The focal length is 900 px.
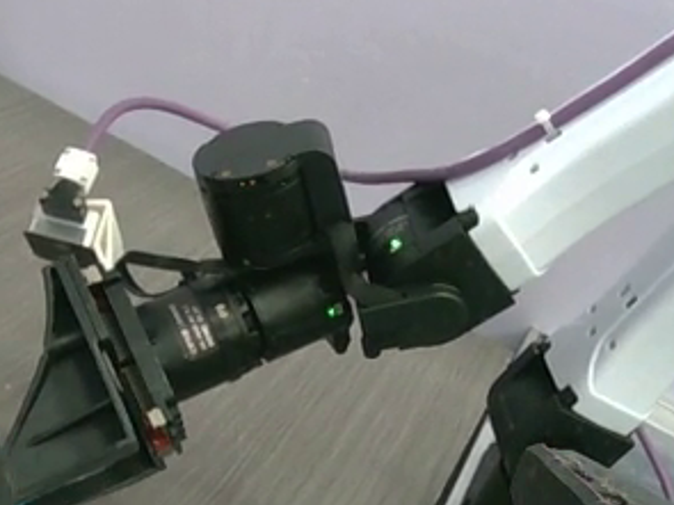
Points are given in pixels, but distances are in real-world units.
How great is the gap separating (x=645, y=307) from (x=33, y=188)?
54.8cm

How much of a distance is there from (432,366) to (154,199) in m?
0.311

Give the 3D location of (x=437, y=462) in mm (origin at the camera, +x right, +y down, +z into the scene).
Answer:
(77, 161, 678)

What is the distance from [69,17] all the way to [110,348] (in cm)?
63.4

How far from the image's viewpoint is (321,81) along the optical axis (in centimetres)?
87.3

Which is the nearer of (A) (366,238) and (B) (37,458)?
(B) (37,458)

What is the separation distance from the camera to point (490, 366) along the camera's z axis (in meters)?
0.821

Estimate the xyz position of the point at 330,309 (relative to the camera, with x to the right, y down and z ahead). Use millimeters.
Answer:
(-4, 30, 460)

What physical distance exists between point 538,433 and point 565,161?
6.99 inches

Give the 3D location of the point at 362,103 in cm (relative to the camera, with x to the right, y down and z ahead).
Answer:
(2.2, -13.6, 86.3)

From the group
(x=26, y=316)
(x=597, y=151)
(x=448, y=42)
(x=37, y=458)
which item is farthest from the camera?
(x=448, y=42)

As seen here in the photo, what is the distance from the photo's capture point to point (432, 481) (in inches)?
25.90

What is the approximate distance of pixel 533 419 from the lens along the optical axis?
0.536 metres

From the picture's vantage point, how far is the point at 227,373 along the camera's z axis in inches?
17.87

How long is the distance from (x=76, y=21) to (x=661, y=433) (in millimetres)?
708

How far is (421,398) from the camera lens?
741 mm

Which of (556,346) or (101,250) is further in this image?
(556,346)

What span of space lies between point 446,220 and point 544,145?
0.059 m

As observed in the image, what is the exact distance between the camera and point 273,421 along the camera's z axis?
0.655 metres

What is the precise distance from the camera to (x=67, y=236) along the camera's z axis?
0.455 meters

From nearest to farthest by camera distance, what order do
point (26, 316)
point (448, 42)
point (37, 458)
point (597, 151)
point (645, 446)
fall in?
point (37, 458)
point (597, 151)
point (26, 316)
point (645, 446)
point (448, 42)

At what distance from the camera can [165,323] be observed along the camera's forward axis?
17.34 inches

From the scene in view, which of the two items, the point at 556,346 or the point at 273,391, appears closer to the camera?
the point at 556,346
